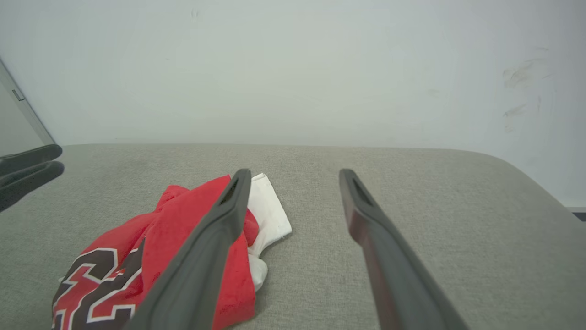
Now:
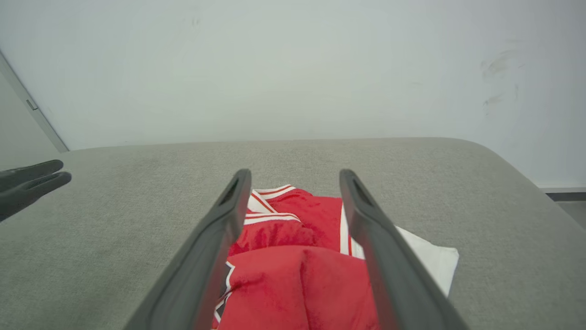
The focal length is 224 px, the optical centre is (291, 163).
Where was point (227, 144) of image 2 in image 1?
[224, 147]
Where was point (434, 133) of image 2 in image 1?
[448, 144]
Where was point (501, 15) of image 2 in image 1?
[529, 20]
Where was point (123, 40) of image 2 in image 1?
[117, 29]
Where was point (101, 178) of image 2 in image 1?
[80, 181]
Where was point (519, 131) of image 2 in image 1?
[538, 146]
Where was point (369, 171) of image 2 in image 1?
[384, 187]
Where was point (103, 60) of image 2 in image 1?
[94, 50]
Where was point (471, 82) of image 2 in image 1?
[492, 92]
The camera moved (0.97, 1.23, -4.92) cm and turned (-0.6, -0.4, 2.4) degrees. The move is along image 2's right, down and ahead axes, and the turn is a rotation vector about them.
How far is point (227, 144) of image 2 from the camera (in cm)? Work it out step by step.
Match in image 1: (224, 147)
Lens distortion: small
With the camera's turn undone = (224, 147) rotated by (0.6, 0.4, -2.4) degrees = (225, 147)
Parallax in y = 147 − 144 = 3 px, too small to triangulate
Depth ≈ 50.5 cm
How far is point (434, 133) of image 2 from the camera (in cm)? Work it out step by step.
Match in image 1: (448, 144)
Lens distortion: small
With the camera's turn undone = (448, 144) rotated by (0.6, 0.4, -2.4) degrees = (450, 135)
Parallax in x = 450 − 434 = 16 px
Pixels from centre = 450 − 291 = 159 px
Depth = (focal length × move right − pixels from centre × move ahead) / parallax = (224 × 0.97 − 159 × (-4.92)) / 16 = (217.28 − (-782.28)) / 16 = 999.56 / 16 = 62.5 cm
